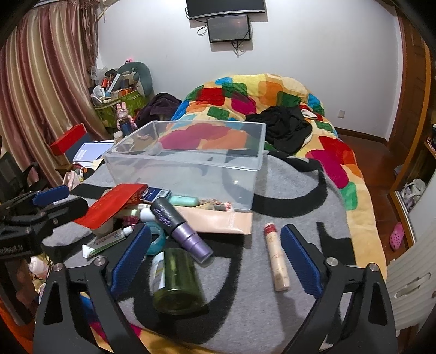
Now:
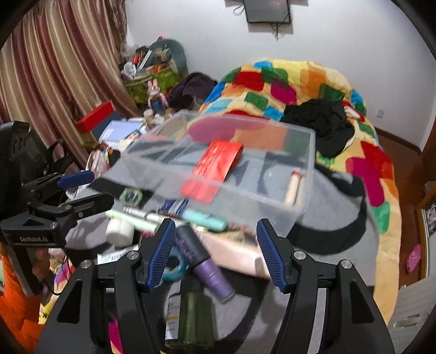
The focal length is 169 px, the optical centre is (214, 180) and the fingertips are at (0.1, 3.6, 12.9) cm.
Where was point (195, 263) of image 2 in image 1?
[173, 227]
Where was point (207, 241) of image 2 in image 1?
[182, 211]
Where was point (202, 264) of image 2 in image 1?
[179, 227]
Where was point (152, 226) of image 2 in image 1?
[133, 211]
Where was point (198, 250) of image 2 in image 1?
[174, 216]
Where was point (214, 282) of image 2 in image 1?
[192, 243]
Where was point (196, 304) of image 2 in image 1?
[177, 256]
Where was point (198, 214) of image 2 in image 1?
[172, 197]
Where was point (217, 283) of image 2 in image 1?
[194, 243]
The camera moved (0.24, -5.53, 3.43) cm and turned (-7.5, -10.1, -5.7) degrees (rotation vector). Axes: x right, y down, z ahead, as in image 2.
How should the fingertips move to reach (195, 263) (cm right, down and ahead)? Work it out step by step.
Match in image 1: (173, 227)
Lens distortion: too large to triangulate
Depth ≈ 14.4 cm
Right of the camera ≈ -1.7 cm
Down from the camera ≈ 7.7 cm
From the fingertips = (right, down, depth) − fingertips = (-1.7, 7.7, 14.4) − (0.1, 3.6, 12.9) = (-1.8, 4.1, 1.5) cm
Between the fingers? no
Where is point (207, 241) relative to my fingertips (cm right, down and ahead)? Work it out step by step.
Match in image 1: (182, 211)
Lens distortion: small
Corrected for the turn = (182, 211) rotated by (7.5, 10.1, 5.7) degrees = (211, 186)
Shift in y = 186 − 241 = -55 px
Pixels from centre = 186 − 180 = 6 px
Depth = (focal length × move down − pixels from centre × move ahead) ÷ shift = (169 × (-5.53) − 6 × 3.43) ÷ (-55) = (-934.57 − 20.58) ÷ (-55) = -955.15 ÷ (-55) = 17.4 cm
Right of the camera ≈ -0.7 cm
Down from the camera ≈ 6.6 cm
From the fingertips = (right, down, depth) − fingertips = (-0.7, 6.6, 17.4) − (0.1, 3.6, 12.9) = (-0.8, 3.0, 4.5) cm
Between the fingers? no
